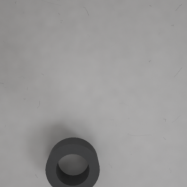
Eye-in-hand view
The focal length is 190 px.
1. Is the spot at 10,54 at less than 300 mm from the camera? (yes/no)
Yes
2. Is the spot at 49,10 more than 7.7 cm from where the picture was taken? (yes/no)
Yes
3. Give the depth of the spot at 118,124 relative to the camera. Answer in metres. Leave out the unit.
0.195
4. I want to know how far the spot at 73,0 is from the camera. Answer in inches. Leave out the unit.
7.1
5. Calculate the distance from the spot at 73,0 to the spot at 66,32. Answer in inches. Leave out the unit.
1.2
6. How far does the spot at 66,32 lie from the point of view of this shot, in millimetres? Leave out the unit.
182
